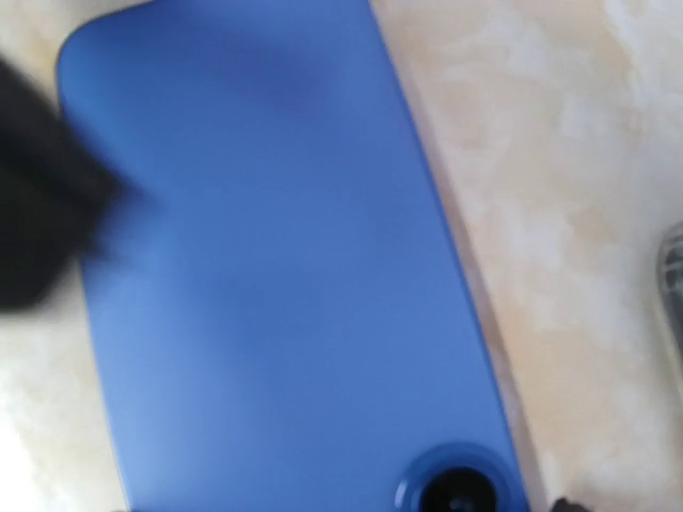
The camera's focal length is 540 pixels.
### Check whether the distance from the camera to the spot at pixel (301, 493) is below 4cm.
No.

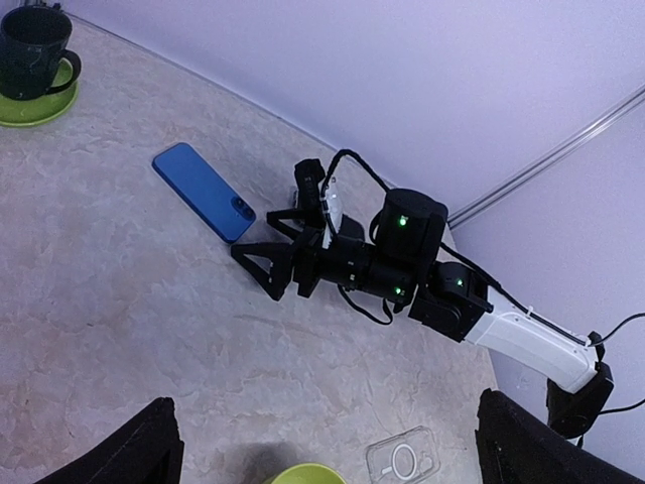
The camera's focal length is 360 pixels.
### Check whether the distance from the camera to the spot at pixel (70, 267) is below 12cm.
No.

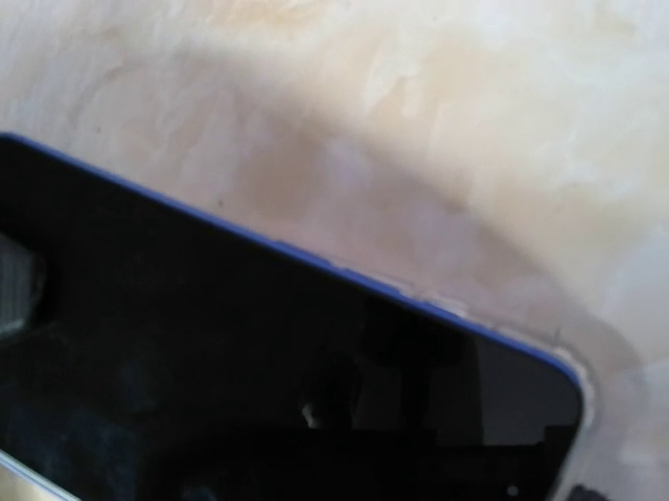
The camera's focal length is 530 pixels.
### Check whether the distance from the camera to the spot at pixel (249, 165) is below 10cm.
No.

